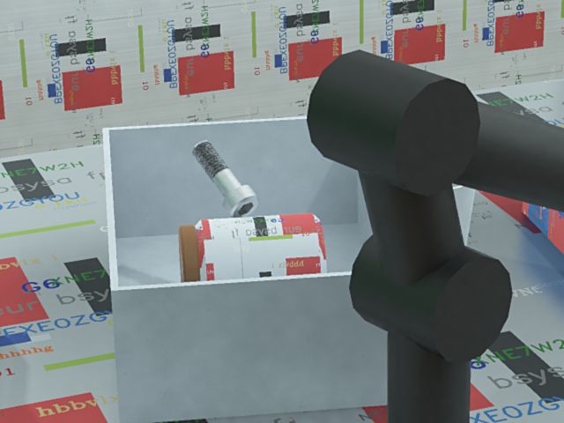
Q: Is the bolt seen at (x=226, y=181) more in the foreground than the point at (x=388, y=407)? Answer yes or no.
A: no
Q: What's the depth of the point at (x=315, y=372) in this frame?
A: I'd estimate 1.3 m.
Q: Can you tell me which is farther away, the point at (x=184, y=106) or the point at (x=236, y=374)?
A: The point at (x=184, y=106) sits farther back.
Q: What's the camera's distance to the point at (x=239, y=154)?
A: Roughly 1.7 m.
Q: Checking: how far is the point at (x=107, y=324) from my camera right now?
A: The point at (x=107, y=324) sits about 1.5 m away.
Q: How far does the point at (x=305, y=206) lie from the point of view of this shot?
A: Roughly 1.7 m from the viewpoint.
